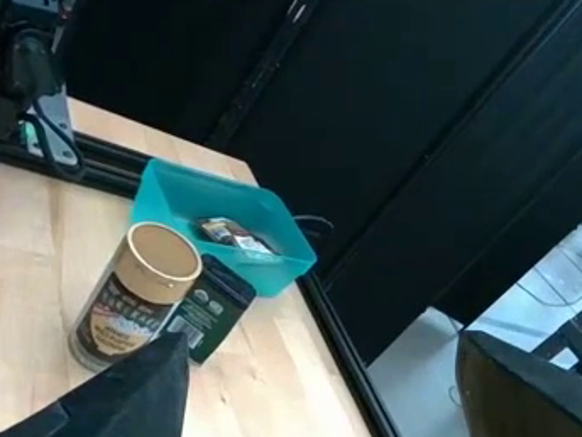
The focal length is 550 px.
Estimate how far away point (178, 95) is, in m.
1.323
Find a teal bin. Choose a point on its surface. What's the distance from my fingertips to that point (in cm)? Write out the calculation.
Where the fingertips would meet: pixel (323, 351), depth ≈ 10.9 cm
Teal bin: pixel (185, 195), depth ≈ 62.2 cm
Forward = object depth - fingertip depth = 62.2 - 10.9 = 51.3 cm
Right of the fingertips ≈ -10.7 cm
Down from the fingertips ≈ -9.0 cm
Distance = √(forward² + right² + down²) = √(51.3² + (-10.7)² + (-9.0)²) = 53.2 cm
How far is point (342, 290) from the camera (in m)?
1.804
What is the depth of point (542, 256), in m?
2.695
